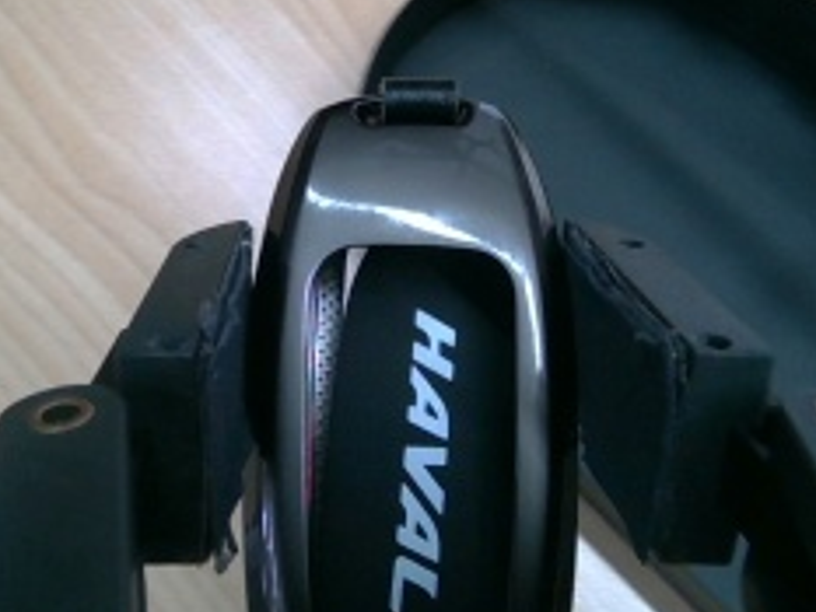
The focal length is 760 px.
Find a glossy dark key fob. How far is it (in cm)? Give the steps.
Position in the image: (408, 344)
Endpoints: (253, 367), (555, 367)
Span in pixels = 555 - 253 = 302 px
Physical span ≈ 3.4 cm
Distance = focal length × physical span / span in pixels = 760 × 3.4 / 302 = 8.6 cm
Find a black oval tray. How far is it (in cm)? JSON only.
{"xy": [726, 12], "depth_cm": 25.0}
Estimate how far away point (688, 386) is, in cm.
6.8
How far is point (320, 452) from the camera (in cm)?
8.4
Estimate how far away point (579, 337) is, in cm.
8.8
